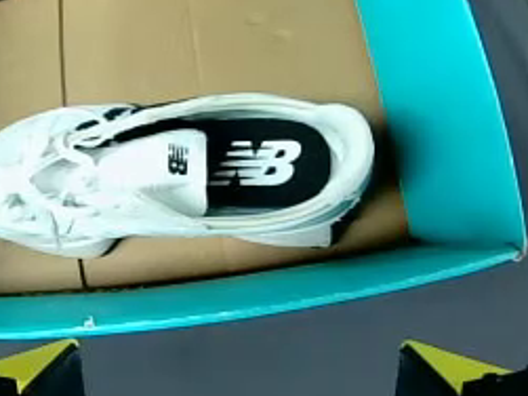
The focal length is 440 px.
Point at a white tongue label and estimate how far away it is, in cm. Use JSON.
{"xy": [160, 165], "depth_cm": 24.7}
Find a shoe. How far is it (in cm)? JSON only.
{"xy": [264, 169], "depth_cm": 28.3}
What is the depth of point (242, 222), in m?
0.238
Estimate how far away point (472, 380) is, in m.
0.076
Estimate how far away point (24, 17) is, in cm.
34.8
